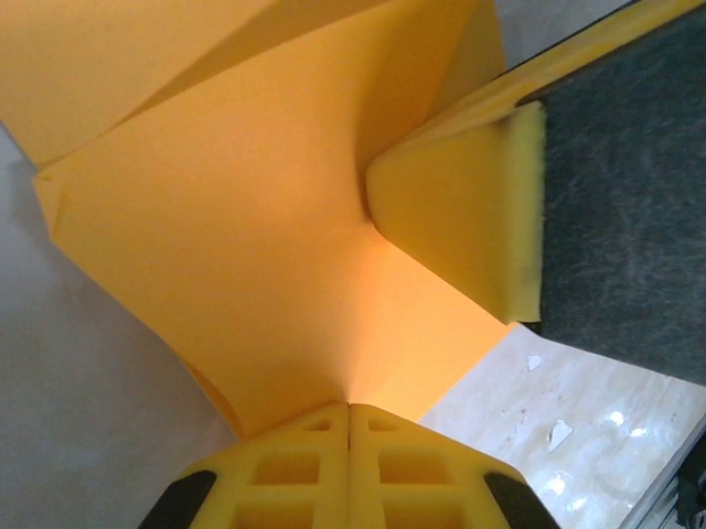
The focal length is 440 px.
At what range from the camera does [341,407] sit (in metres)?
0.088

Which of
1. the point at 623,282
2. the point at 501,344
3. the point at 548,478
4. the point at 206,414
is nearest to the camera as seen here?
the point at 623,282

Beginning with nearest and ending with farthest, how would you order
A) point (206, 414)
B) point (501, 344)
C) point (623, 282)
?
point (623, 282), point (206, 414), point (501, 344)

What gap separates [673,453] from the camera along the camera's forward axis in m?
0.245

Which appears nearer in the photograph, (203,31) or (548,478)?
(203,31)

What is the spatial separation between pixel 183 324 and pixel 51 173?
3.0 cm

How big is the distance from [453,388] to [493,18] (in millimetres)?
94

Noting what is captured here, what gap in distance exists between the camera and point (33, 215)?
0.199ft

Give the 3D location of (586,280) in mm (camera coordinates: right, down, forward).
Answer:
(34, 2, 62)

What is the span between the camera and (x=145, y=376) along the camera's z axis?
7.4 cm

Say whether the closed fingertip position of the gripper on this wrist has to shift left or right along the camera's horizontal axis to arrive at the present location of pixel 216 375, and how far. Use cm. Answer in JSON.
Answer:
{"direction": "left", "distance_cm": 2.5}

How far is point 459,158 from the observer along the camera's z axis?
0.064 m

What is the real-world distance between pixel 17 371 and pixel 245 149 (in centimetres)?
4.9

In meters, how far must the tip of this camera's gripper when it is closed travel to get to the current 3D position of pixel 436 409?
0.035

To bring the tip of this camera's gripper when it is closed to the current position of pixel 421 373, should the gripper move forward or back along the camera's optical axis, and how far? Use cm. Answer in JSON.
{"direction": "forward", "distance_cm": 1.8}

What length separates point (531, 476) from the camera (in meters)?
0.158

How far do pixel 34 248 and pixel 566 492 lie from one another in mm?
203

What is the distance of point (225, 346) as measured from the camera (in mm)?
80

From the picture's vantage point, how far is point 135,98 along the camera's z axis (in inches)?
2.54

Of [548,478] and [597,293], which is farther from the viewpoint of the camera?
[548,478]

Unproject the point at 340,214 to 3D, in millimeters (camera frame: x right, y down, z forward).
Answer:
(-1, -11, 87)

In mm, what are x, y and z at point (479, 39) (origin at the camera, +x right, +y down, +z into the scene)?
(30, -51, 97)

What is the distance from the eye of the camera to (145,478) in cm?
7.8

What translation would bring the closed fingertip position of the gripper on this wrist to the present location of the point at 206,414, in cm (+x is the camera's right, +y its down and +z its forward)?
(-2.7, -0.6, -1.2)

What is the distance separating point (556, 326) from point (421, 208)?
0.094ft

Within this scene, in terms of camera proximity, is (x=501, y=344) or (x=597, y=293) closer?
(x=597, y=293)

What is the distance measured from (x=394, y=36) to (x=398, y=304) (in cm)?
5.7
